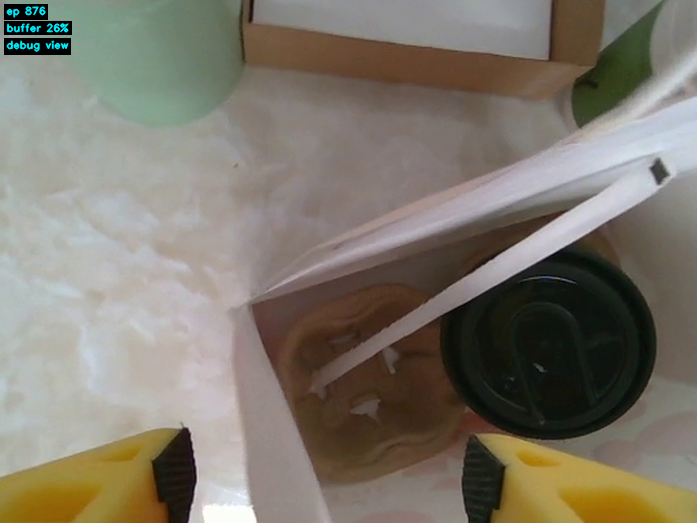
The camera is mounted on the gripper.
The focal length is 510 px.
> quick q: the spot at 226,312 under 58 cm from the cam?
Yes.
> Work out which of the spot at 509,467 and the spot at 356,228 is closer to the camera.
spot at 509,467
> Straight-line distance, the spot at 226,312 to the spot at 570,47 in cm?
27.5
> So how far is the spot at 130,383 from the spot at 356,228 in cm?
17.2
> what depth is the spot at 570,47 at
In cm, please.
32.9
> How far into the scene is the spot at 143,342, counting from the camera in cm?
31.1
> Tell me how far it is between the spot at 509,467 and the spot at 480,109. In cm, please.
31.4
